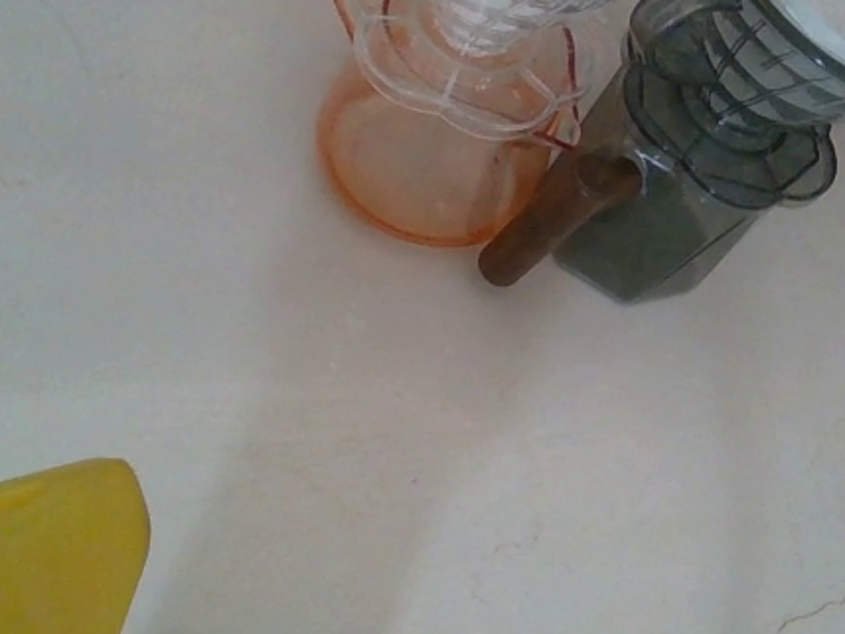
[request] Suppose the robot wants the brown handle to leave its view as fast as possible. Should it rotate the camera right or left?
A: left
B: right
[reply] A: left
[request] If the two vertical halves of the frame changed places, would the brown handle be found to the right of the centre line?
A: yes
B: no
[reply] B: no
